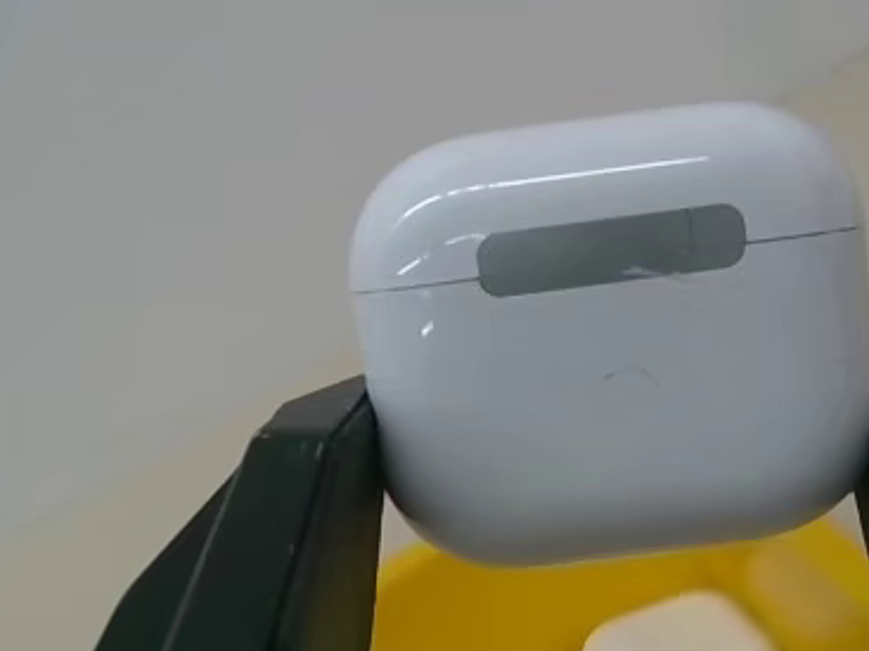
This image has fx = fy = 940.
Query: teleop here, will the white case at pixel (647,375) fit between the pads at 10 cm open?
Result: Yes
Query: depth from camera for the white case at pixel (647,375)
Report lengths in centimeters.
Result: Roughly 8.5 cm
